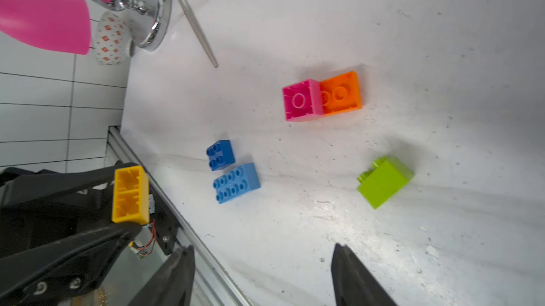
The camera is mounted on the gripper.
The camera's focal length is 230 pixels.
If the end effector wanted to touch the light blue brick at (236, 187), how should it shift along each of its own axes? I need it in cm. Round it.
It's 3 cm left, 10 cm down and 16 cm forward in the gripper's frame.
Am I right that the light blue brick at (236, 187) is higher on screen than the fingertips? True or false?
True.
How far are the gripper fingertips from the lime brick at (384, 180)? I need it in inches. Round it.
Approximately 4 in.
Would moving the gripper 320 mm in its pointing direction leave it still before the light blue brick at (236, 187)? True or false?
False.
